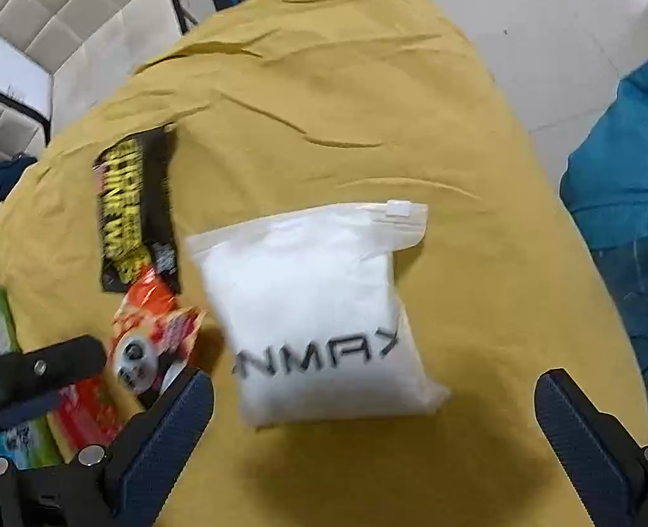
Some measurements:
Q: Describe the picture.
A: A white zip pouch with dark lettering lies on a yellow cloth beside several colourful snack packets, with dark gripper jaws at the lower edges.
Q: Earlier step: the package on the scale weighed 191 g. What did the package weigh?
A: 191 g
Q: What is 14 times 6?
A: 14 times 6 is 84.
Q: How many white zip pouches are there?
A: There is one white zip pouch.
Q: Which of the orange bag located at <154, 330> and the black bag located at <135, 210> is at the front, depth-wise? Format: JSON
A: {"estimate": "orange bag"}
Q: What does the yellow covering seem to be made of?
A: It seems to be made of fabric.
